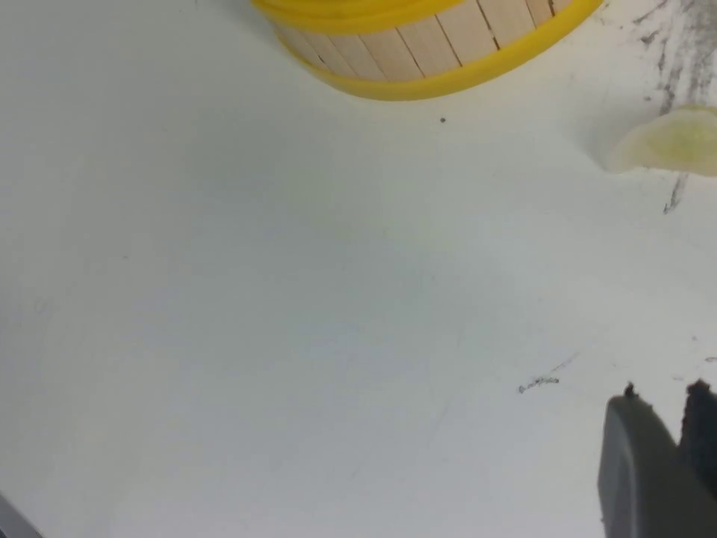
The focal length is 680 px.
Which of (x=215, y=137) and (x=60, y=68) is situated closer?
(x=215, y=137)

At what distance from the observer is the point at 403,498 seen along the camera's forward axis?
0.283m

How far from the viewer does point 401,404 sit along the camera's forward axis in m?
0.298

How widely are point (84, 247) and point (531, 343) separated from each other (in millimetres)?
300

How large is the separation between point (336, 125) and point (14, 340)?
250mm

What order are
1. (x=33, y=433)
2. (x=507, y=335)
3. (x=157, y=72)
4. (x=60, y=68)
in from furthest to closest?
(x=60, y=68) > (x=157, y=72) > (x=33, y=433) > (x=507, y=335)

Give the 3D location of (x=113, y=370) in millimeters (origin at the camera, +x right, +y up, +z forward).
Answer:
(-139, -57, 393)

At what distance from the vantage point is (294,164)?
0.381 m

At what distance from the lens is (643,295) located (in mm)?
264

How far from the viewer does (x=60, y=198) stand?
476 millimetres

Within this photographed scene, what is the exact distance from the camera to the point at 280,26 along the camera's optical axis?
352 mm

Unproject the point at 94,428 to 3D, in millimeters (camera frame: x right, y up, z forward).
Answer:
(-146, -88, 384)

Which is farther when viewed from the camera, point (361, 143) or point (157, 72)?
point (157, 72)

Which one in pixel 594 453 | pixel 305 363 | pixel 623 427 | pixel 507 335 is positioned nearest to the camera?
pixel 623 427

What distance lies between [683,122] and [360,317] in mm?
162

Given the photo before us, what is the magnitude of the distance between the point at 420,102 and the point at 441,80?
0.069 ft

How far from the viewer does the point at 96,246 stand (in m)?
0.439

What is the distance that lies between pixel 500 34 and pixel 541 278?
4.50 inches

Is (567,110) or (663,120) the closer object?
(663,120)

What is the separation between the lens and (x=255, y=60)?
0.429 metres

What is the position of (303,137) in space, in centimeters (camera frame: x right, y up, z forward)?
(-3.1, 7.4, 38.5)

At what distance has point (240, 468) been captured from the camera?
1.075 ft

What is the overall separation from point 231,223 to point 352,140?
0.276ft
